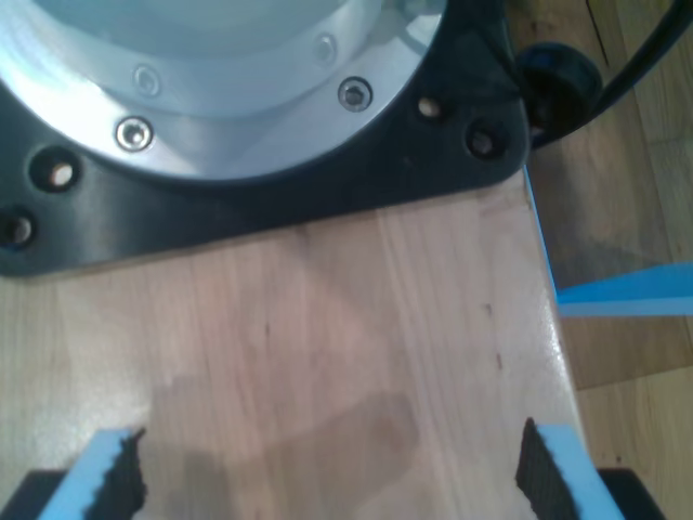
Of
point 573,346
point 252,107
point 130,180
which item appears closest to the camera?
point 252,107

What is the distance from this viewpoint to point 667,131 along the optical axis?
1118mm

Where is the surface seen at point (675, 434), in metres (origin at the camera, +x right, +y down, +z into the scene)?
(0.529, 0.275, 1.077)

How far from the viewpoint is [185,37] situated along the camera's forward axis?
9.4 cm

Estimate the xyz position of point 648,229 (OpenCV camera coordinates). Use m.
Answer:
(0.499, -0.059, 1.108)

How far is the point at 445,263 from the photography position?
177 millimetres

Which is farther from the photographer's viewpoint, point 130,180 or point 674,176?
point 674,176

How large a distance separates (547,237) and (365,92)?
99.2 centimetres

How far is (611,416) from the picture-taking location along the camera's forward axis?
1.072 meters

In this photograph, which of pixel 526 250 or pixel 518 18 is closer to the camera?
pixel 526 250

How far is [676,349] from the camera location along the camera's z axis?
108.5cm

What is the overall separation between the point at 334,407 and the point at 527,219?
73mm

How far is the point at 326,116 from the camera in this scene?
0.149 m

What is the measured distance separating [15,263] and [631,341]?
107.3cm

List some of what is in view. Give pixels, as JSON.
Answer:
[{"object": "metal ring", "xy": [271, 161]}]

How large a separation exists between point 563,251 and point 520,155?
38.10 inches

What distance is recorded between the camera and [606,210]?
110.3 cm

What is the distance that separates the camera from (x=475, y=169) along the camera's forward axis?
0.574 feet
